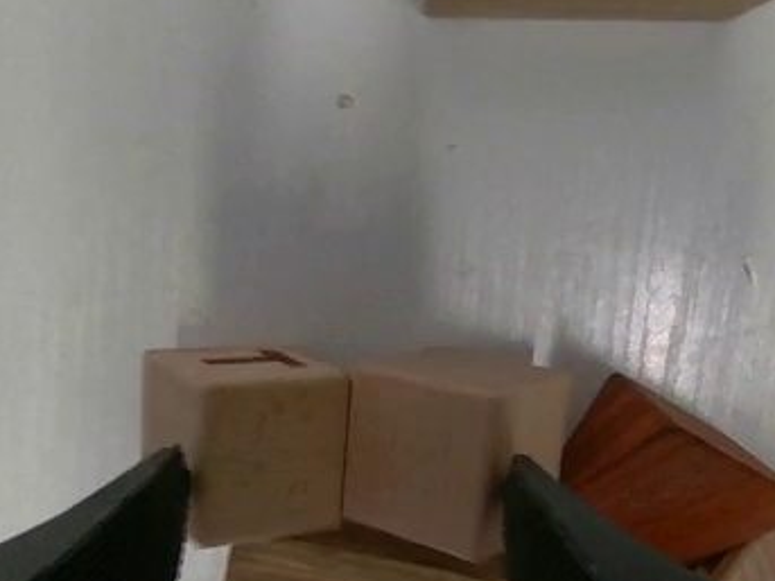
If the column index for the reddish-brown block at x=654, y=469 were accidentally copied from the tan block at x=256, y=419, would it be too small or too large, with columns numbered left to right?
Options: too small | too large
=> too small
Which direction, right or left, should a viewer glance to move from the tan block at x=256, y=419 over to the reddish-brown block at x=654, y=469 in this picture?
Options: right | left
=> right
